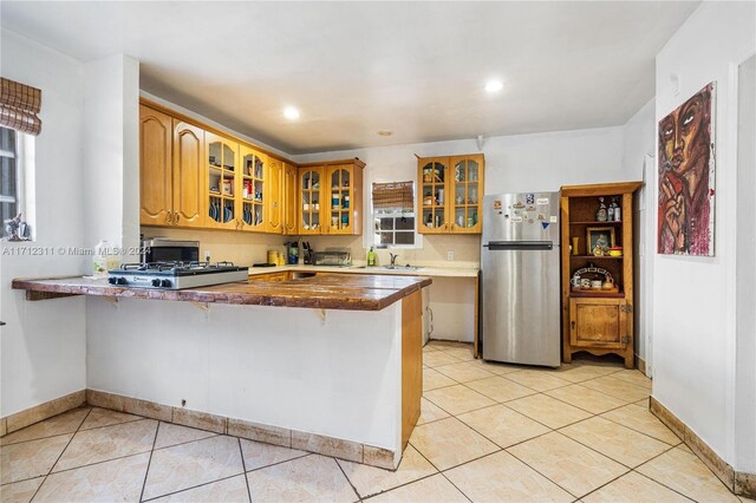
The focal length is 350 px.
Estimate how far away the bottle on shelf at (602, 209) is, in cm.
374.4
